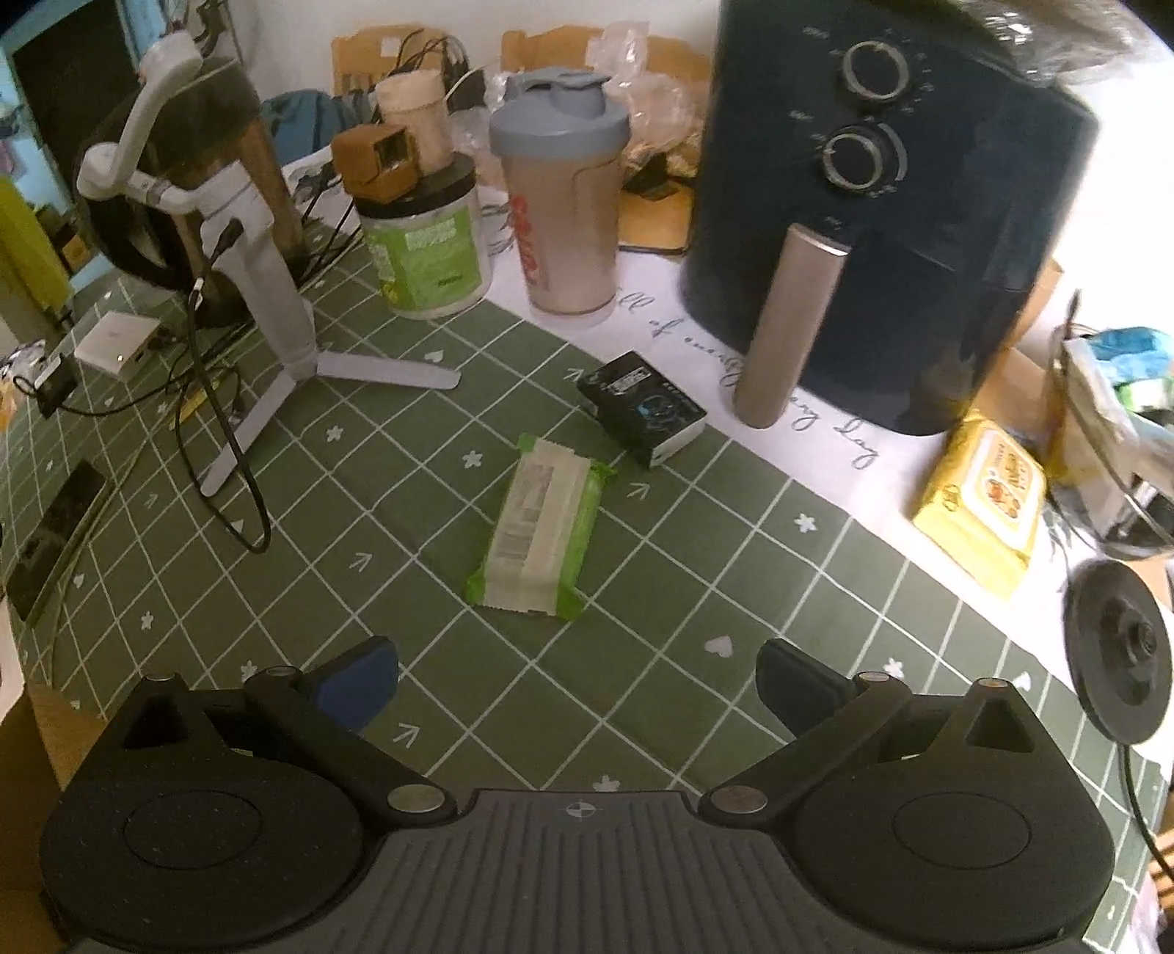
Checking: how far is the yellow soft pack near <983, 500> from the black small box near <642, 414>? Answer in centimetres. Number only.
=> 23.4
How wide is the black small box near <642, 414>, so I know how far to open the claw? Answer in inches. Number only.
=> 2.1
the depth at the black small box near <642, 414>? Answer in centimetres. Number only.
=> 33.4
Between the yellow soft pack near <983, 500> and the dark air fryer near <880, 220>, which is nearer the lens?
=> dark air fryer
